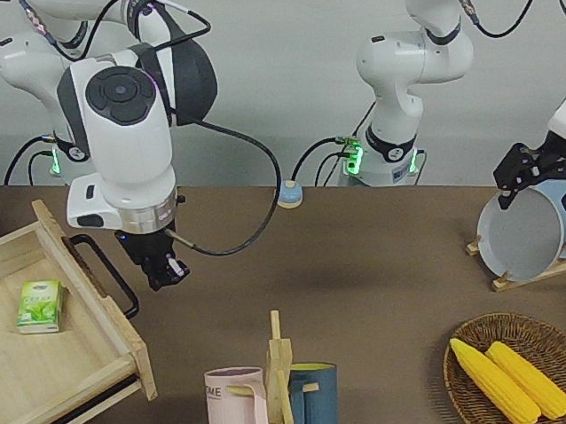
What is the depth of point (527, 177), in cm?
71.5
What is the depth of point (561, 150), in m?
0.66
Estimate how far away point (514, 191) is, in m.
0.73
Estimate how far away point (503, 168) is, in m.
0.72
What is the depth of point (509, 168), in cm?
70.4
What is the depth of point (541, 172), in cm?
70.2
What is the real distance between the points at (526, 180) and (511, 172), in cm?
3.0
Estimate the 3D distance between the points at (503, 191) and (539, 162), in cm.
6.8
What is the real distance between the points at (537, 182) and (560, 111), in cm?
13.6
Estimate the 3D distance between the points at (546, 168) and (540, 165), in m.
0.01
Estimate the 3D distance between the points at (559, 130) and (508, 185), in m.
0.13
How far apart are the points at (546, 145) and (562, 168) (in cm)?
3.8
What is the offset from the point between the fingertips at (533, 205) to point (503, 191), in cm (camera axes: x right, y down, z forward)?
-5.4, -1.6, -2.4
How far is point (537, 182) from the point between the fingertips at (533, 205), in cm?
7.3
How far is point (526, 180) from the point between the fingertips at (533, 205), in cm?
7.7
